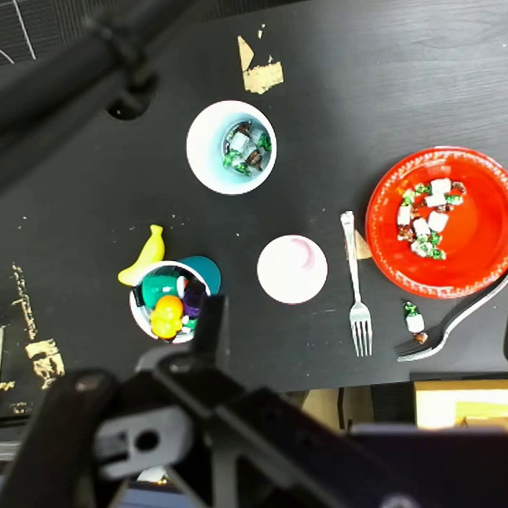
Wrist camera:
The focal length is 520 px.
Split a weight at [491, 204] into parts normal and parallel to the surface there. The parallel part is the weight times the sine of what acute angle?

approximately 51 deg

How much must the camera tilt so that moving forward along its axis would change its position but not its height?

approximately 75 deg

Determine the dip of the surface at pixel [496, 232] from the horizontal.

approximately 52 deg

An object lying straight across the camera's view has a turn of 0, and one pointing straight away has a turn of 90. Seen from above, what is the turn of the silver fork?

approximately 79 deg

